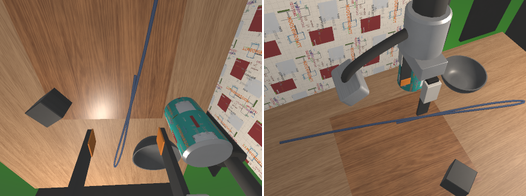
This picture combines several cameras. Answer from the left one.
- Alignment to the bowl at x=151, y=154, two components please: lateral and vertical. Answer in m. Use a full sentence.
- The horizontal and vertical correction to target the bowl at x=151, y=154 is 0.078 m right and 0.240 m down.
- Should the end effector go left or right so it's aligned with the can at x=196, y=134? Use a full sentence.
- To bring the tool in line with the can at x=196, y=134, nudge it right.
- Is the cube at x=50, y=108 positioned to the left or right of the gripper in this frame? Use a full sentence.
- Relative to the end effector, the cube at x=50, y=108 falls on the left.
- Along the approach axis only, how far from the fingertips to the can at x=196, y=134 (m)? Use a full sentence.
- The can at x=196, y=134 lies ahead of the gripper tips, along the gripper axis, by 0.029 m.
